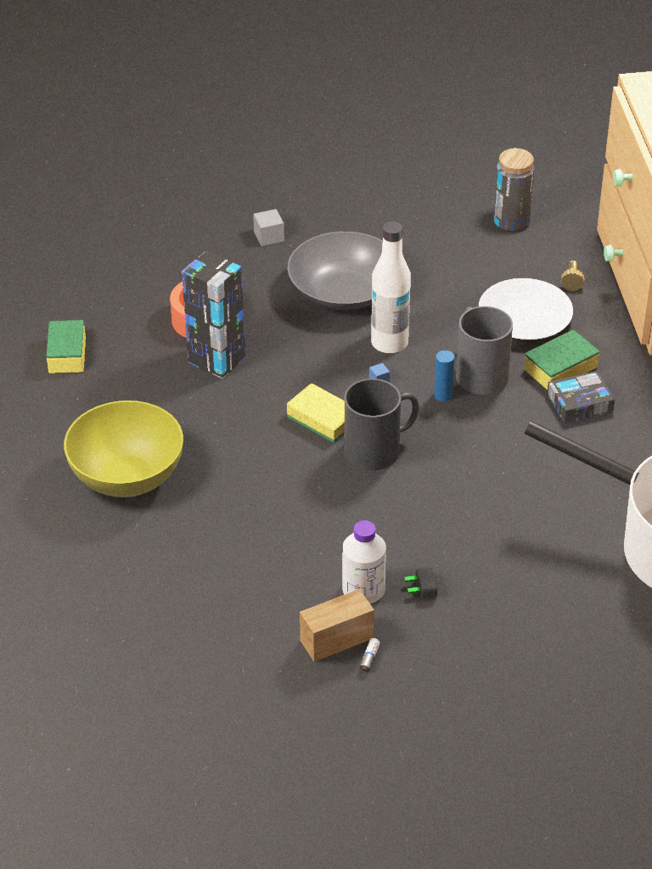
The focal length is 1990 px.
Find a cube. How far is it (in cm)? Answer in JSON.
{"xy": [379, 372], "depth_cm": 312.7}
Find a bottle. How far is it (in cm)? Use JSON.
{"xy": [364, 562], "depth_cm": 275.2}
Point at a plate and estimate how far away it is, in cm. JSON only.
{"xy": [531, 306], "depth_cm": 327.2}
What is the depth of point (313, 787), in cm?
258.5
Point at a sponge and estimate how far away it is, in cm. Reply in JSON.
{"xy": [561, 358], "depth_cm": 313.2}
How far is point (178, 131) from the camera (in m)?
3.639
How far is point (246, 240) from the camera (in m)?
3.407
